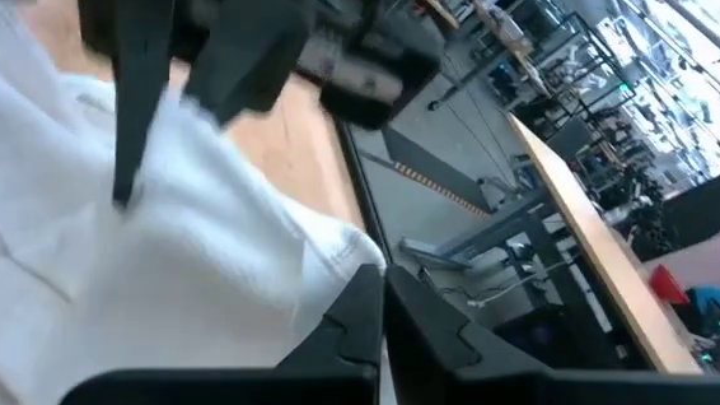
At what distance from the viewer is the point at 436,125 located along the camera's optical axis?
4.155 m

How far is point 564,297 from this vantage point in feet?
7.918

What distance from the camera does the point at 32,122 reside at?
0.258m

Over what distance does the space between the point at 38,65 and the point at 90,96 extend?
3.7 centimetres

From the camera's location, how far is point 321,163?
2.024 feet

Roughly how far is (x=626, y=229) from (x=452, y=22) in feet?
7.173

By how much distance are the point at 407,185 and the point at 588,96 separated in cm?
328.5

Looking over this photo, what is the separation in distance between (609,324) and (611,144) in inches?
113.13

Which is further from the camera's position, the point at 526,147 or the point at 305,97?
the point at 526,147

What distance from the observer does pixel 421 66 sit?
0.551ft

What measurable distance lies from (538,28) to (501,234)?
346.2cm

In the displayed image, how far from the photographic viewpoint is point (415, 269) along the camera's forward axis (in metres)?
2.361

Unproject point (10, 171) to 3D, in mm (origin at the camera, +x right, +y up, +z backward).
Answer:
(-217, 19, -246)

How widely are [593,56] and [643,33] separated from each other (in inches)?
21.03

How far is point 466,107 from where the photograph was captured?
5.074 metres

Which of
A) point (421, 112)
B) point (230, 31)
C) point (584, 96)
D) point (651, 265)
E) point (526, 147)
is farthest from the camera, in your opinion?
point (584, 96)

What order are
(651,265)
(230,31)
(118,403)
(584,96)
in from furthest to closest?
1. (584,96)
2. (651,265)
3. (230,31)
4. (118,403)

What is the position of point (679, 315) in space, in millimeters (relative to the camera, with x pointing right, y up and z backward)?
(1993, -703, -2613)

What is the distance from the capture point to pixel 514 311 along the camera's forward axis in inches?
108.94

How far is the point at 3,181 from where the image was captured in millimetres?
243

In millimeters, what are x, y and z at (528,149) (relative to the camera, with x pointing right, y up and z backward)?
(804, 251, -2005)

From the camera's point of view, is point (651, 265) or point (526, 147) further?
point (651, 265)

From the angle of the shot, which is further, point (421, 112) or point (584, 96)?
point (584, 96)
